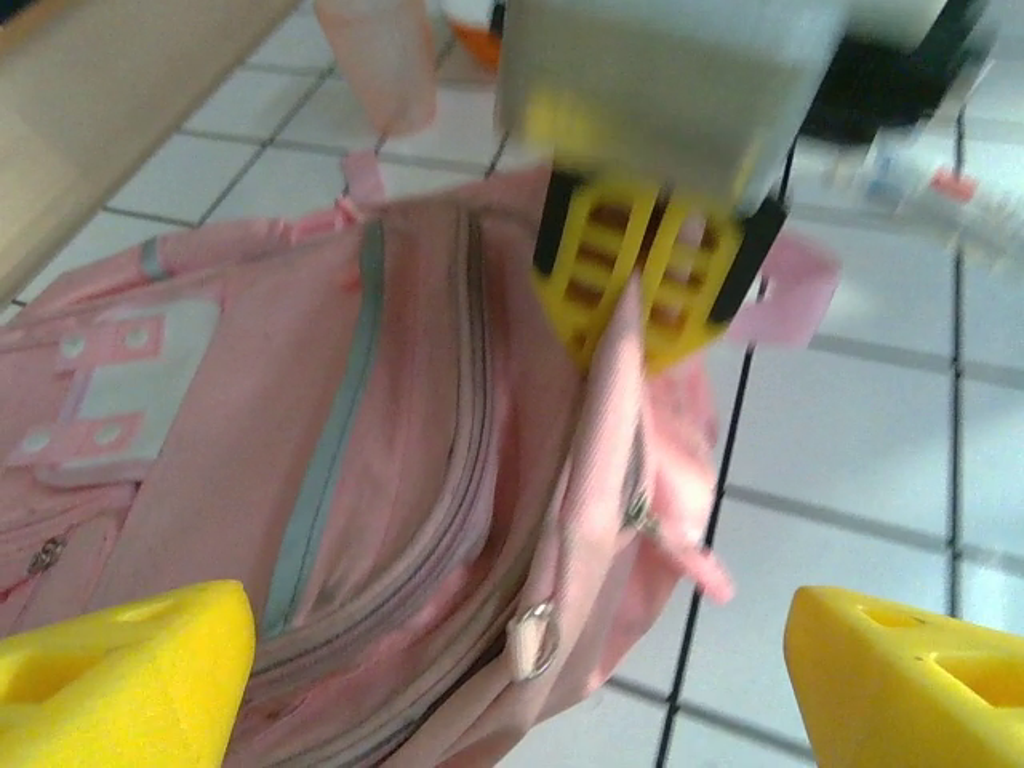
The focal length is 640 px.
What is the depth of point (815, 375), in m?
0.33
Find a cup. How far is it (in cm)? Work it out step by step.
Position in the image: (381, 40)
Edge pixels: (338, 68), (434, 68)
Apparent span = 434 − 338 = 96 px
True span ≈ 7.0 cm
Depth = focal length × true span ÷ apparent span = 640 × 7.0 ÷ 96 = 46.7 cm
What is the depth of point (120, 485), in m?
0.29
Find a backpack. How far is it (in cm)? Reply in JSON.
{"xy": [218, 376], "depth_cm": 31.5}
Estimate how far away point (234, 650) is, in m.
0.09
